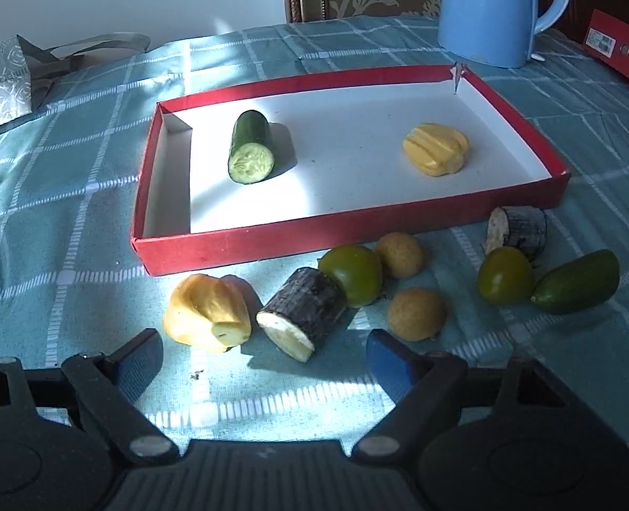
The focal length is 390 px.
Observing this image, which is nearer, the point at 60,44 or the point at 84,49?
the point at 84,49

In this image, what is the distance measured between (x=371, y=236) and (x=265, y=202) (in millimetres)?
80

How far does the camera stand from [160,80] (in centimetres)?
42.7

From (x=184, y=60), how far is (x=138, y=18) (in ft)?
0.805

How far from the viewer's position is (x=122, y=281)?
22.8 cm

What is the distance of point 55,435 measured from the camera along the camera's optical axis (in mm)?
53

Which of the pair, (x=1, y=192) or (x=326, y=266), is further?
(x=1, y=192)

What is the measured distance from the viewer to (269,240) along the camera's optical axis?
8.85 inches

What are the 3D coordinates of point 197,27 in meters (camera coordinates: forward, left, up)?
(0.631, 0.212, 0.438)

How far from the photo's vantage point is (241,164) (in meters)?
0.270

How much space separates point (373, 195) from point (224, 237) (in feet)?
0.384

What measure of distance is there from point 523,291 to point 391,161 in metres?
0.152

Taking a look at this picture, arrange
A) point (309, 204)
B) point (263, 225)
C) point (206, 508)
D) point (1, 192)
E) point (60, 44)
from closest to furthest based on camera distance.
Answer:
point (206, 508)
point (263, 225)
point (309, 204)
point (1, 192)
point (60, 44)

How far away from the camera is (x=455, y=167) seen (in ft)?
0.947

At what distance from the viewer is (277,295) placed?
0.189 m

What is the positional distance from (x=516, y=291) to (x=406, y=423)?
0.162 m

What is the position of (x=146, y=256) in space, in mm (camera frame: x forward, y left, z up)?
(214, 98, -1)

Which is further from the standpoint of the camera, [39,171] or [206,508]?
[39,171]

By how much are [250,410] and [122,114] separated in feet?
1.183

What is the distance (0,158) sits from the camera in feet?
1.112

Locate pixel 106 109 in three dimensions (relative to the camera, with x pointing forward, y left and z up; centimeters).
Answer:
(39.3, 24.4, 17.5)

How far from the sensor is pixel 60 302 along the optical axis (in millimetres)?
209

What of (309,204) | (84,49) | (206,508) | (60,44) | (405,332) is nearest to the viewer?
(206,508)
